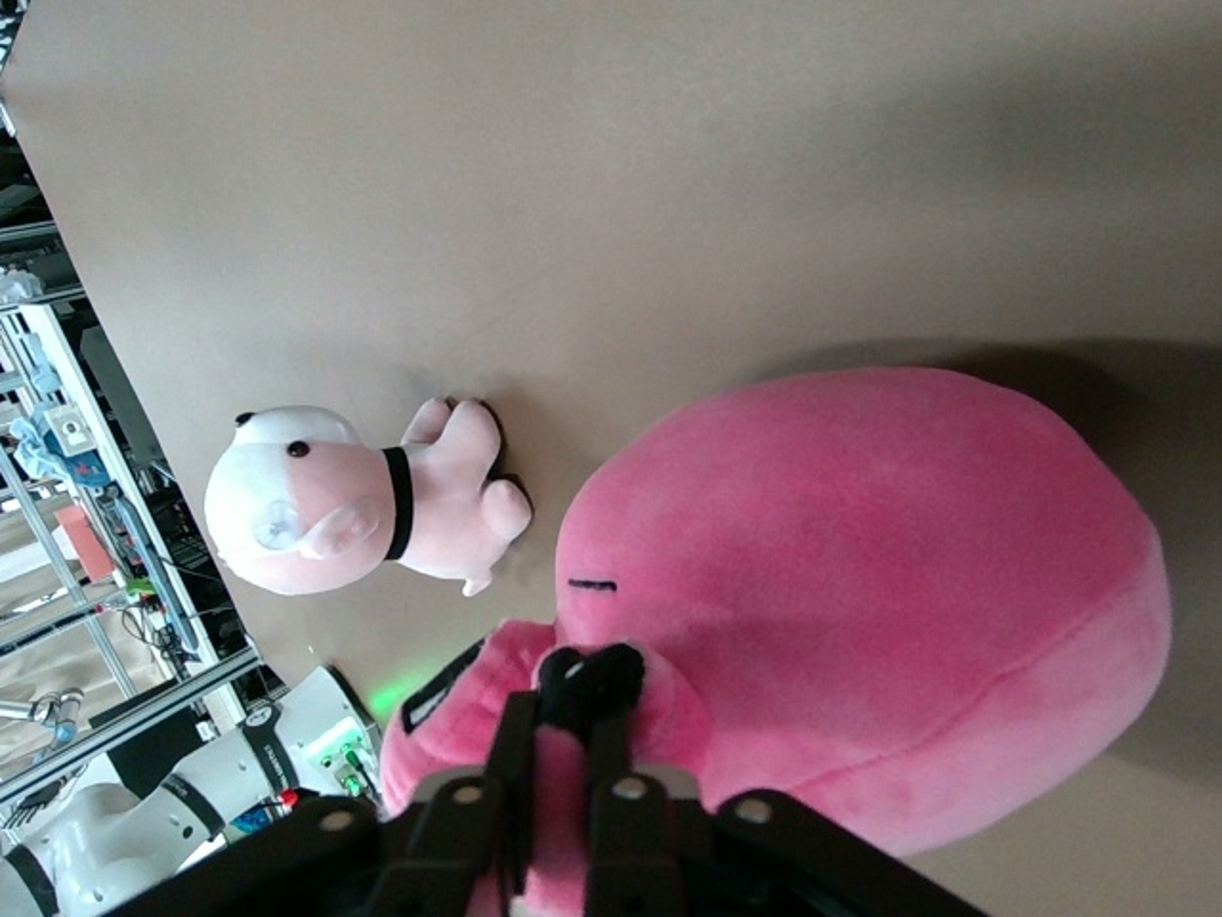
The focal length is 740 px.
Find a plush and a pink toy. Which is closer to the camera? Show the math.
Plush: at (884, 587), depth ~ 16.3 cm
Pink toy: at (308, 507), depth ~ 40.2 cm
Compare the depths: 16.3 < 40.2
Closer to the camera: plush
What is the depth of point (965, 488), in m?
0.17
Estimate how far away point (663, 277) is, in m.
0.33
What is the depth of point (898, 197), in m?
0.24
